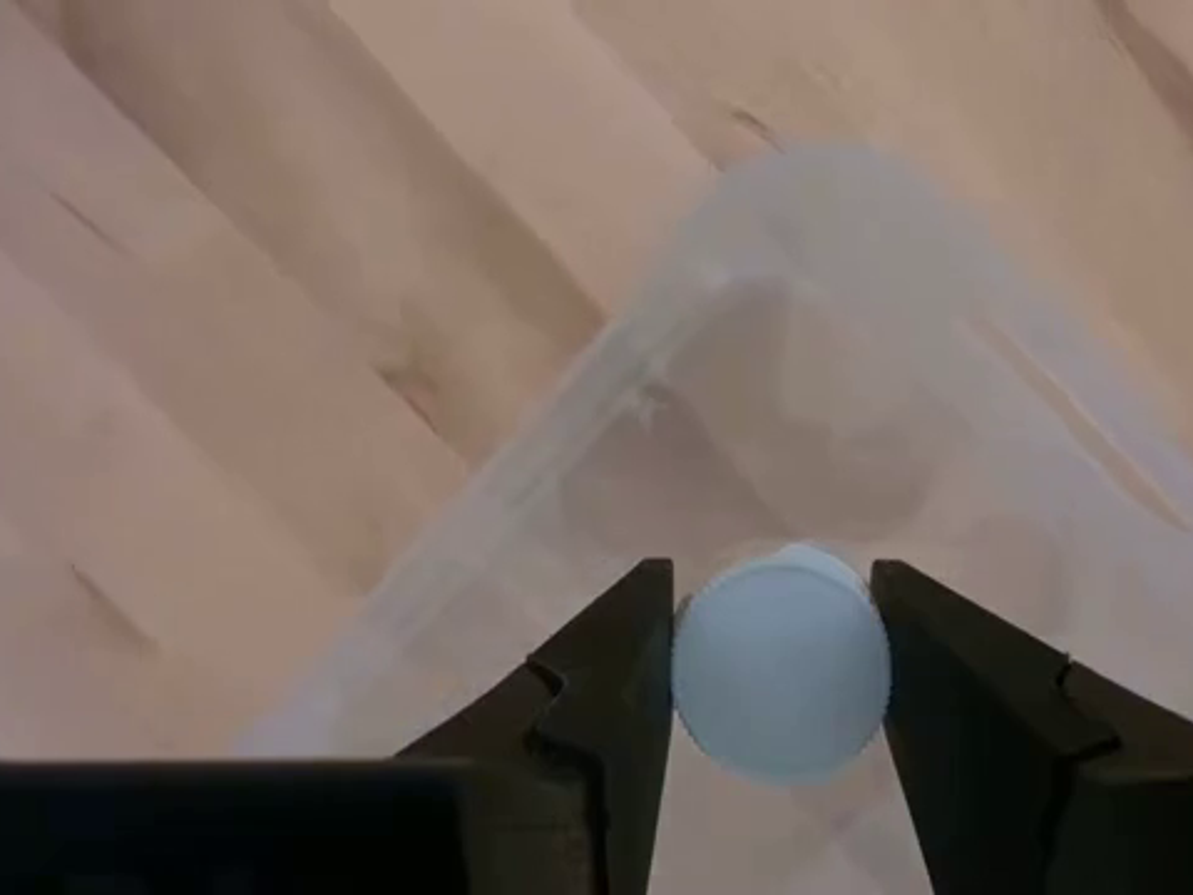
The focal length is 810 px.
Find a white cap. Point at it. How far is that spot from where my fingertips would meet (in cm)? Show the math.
Where the fingertips would meet: pixel (783, 588), depth ≈ 10.9 cm
White cap: pixel (781, 670), depth ≈ 9.5 cm
Forward = object depth - fingertip depth = 9.5 - 10.9 = -1.4 cm
Right of the fingertips ≈ -0.1 cm
Down from the fingertips ≈ 0.7 cm
Distance = √(forward² + right² + down²) = √((-1.4)² + (-0.1)² + 0.7²) = 1.6 cm
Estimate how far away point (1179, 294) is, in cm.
19.1
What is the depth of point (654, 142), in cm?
18.8
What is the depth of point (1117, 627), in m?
0.201
